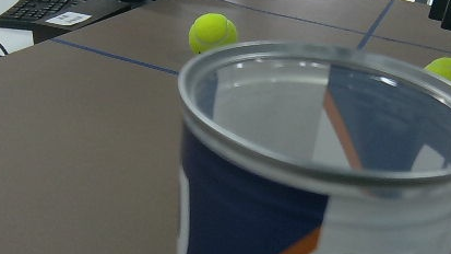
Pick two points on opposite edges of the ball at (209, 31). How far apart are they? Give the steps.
True size ≈ 6.5 cm
Edge pixels: (189, 37), (233, 24)
Size in pixels = √((233 - 189)² + (37 - 24)²) = 46 px
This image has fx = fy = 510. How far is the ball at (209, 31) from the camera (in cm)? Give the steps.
Distance from the camera = focal length · true size / size in pixels = 510 · 6.5 / 46 = 72.1 cm
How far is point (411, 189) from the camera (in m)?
0.098
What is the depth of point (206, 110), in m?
0.135
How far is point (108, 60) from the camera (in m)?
0.688
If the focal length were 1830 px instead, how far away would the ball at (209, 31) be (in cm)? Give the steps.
Distance from the camera = focal length · true size / size in pixels = 1830 · 6.5 / 46 = 258.6 cm
